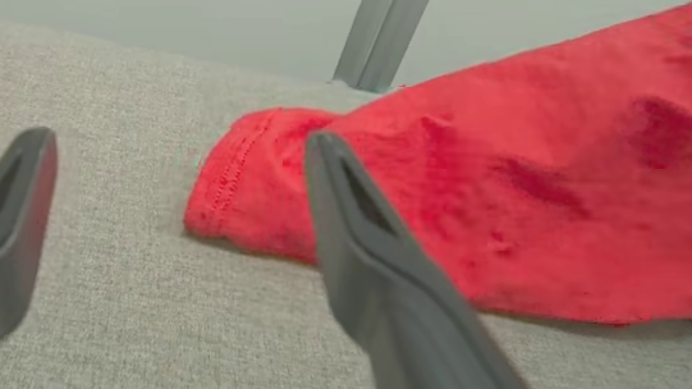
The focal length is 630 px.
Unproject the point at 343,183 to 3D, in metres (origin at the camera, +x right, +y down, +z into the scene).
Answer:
(-0.001, -0.002, 0.095)

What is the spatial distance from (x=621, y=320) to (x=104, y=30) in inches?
23.63

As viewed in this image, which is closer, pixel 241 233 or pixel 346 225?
pixel 346 225

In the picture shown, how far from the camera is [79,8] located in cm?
67.9

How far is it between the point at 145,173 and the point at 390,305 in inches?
9.49

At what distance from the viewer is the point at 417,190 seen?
313 mm

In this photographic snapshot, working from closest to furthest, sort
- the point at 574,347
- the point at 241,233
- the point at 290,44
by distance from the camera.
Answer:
the point at 241,233 < the point at 574,347 < the point at 290,44

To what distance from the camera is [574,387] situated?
0.295 meters

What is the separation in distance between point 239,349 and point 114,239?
70mm

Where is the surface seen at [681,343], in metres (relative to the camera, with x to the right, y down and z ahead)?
(0.148, 0.066, 0.347)

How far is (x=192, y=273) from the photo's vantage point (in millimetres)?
260

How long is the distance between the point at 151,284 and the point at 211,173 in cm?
5.7

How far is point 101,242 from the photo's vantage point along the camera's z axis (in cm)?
25.3

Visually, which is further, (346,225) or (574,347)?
(574,347)

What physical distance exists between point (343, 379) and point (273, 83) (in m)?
0.243

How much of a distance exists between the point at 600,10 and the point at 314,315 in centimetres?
67.7

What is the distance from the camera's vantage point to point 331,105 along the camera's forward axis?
16.95 inches

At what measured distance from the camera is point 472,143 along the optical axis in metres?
0.311

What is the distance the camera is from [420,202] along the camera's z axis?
12.29 inches

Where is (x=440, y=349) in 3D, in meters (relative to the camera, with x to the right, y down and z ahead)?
(0.010, 0.017, 0.076)

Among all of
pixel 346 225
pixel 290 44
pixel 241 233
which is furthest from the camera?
pixel 290 44

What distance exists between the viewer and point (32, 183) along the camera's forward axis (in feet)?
0.269

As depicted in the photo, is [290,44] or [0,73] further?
[290,44]
